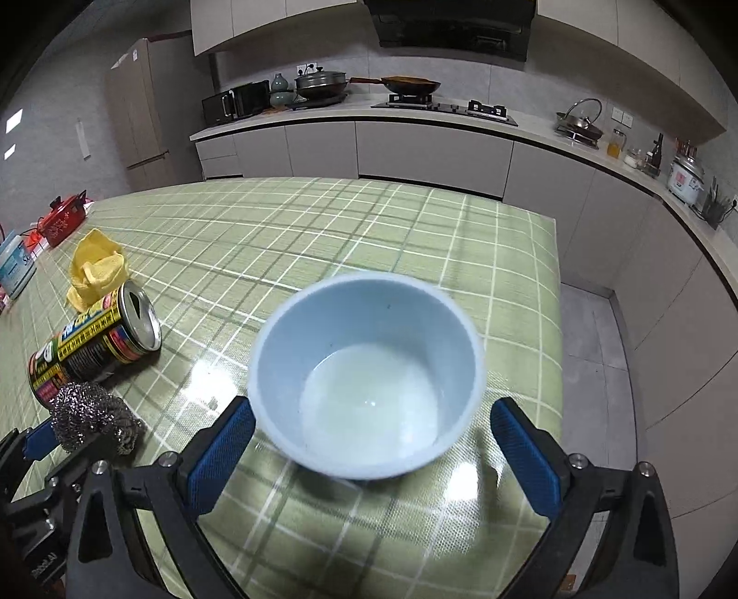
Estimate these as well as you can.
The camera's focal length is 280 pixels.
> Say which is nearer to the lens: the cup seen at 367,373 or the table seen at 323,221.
That's the cup.
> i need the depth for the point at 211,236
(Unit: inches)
10.0 inches or so.
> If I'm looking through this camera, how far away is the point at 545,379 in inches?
It's roughly 5.4 inches from the lens.
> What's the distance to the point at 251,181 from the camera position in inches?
I'd estimate 13.5 inches.
